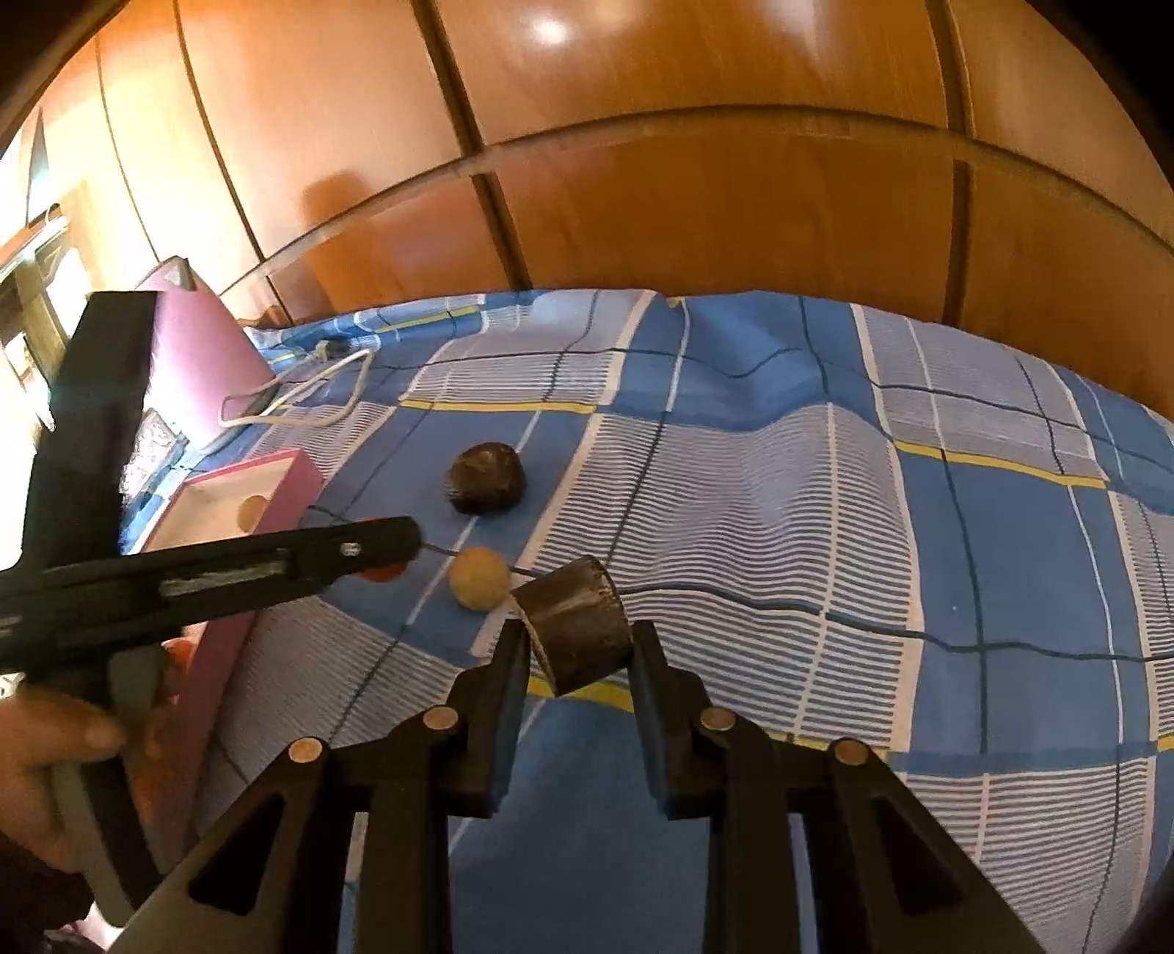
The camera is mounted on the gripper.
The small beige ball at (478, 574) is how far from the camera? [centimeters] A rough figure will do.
I'd say 18 cm.
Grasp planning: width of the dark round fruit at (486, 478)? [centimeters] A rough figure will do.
4 cm wide.
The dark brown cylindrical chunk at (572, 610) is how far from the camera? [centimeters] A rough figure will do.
Close to 11 cm.
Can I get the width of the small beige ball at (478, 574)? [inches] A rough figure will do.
That'd be about 1 in.
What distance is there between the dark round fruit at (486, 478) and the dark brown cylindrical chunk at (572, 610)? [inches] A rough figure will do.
approx 5 in
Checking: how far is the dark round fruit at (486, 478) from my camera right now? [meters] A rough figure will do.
Somewhere near 0.22 m.
